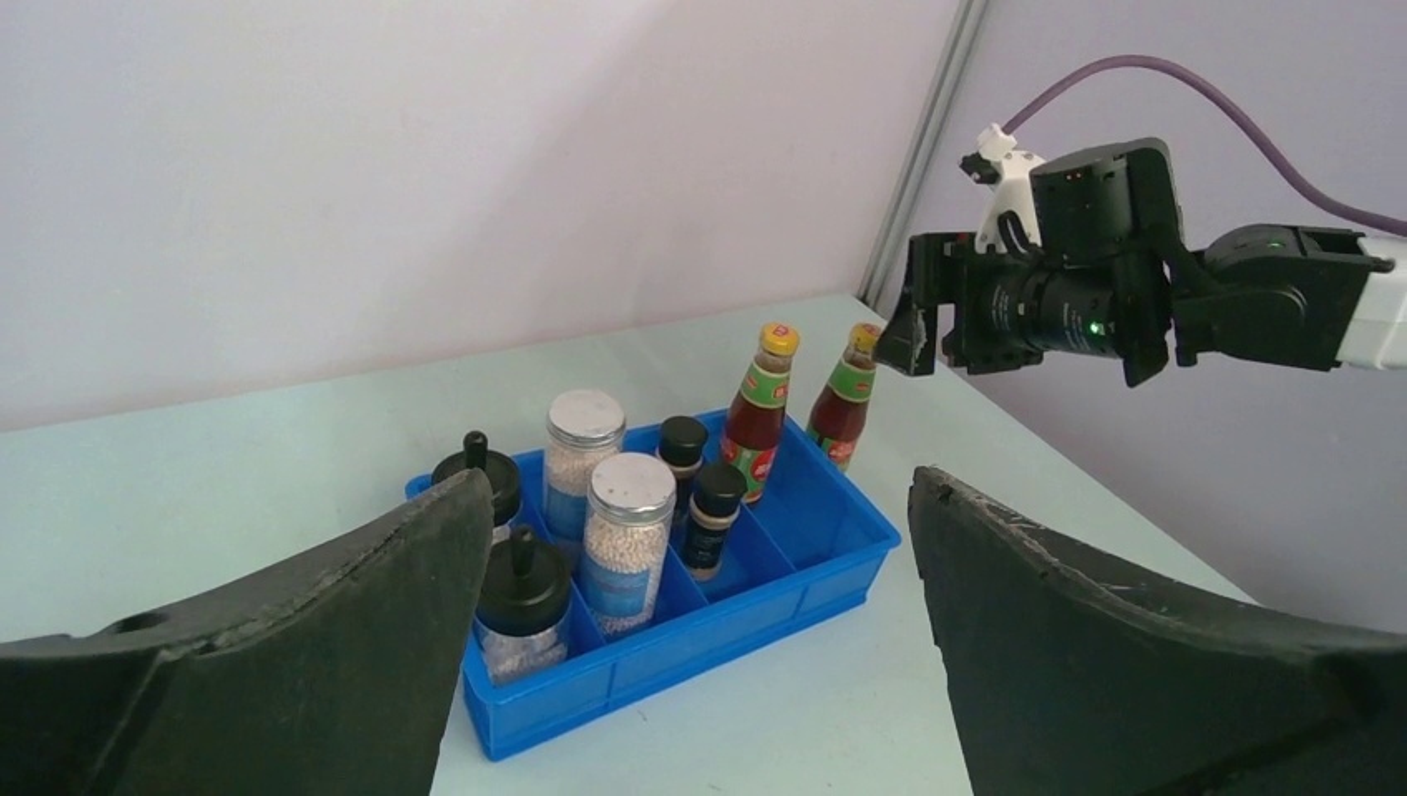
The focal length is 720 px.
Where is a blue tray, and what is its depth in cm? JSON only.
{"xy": [701, 634], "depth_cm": 50.4}
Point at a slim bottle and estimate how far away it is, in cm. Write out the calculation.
Position in the image: (754, 427)
Opposite edges: (732, 404), (783, 419)
Size in the image = √((783 - 732)² + (419 - 404)²) = 53 px
Actual size ≈ 4.6 cm
Depth = focal length · actual size / size in the image = 720 · 4.6 / 53 = 62.5 cm
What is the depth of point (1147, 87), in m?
0.775
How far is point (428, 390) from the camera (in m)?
0.747
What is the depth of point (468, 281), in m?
0.760
